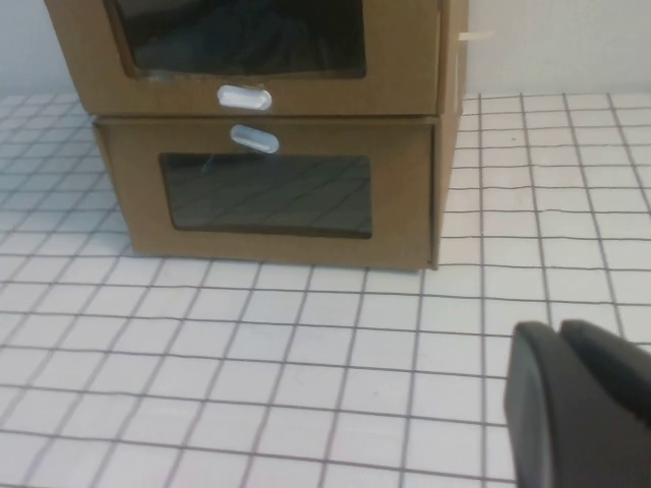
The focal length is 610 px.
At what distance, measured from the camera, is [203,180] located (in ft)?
1.693

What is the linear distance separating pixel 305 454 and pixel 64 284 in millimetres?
298

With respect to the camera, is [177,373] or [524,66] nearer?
[177,373]

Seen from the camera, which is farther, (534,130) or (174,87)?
(534,130)

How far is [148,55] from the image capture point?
44.8 cm

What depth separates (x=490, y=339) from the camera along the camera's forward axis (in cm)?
45.8

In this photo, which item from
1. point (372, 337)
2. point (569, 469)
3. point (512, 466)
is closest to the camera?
point (569, 469)

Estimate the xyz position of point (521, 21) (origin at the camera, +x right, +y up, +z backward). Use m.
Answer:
(0.227, 0.256, -0.690)

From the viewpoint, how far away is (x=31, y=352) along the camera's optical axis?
0.502 meters

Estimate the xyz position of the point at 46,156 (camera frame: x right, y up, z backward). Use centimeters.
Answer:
(-33.9, 11.9, -77.5)

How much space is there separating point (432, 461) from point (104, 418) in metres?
0.230

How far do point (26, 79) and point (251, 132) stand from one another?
0.603 meters

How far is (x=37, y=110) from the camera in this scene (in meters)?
0.893

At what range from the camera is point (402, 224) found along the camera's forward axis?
0.495 meters

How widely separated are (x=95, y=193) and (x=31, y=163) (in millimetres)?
138

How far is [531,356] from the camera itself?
102mm

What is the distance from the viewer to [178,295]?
1.761 feet

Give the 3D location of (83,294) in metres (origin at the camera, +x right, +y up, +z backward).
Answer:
(-0.208, -0.039, -0.552)

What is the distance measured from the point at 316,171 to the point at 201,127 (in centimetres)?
9.6

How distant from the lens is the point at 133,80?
0.460 metres

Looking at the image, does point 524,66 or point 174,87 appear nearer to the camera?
point 174,87

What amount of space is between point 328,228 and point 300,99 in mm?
120

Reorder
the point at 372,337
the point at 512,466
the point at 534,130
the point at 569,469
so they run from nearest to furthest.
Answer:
the point at 569,469 < the point at 512,466 < the point at 372,337 < the point at 534,130
